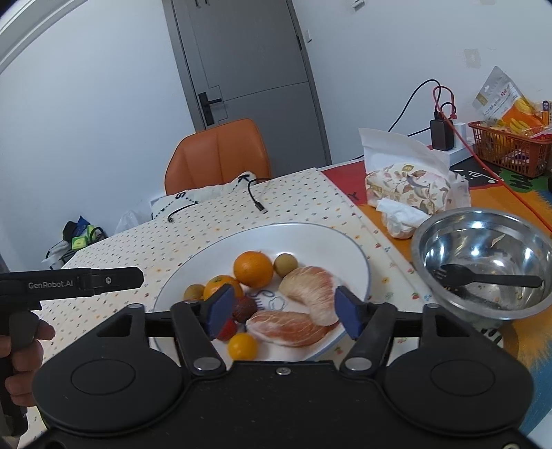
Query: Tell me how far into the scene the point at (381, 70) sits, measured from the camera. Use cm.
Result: About 87.9 centimeters.
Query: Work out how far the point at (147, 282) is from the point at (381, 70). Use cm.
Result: ~110.0 centimeters
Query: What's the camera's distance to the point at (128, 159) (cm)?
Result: That's 158.4 centimeters.
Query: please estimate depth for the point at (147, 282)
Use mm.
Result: Roughly 346 millimeters.
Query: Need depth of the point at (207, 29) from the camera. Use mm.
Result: It's roughly 1324 millimeters from the lens.
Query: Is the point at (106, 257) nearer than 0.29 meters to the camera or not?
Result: No.
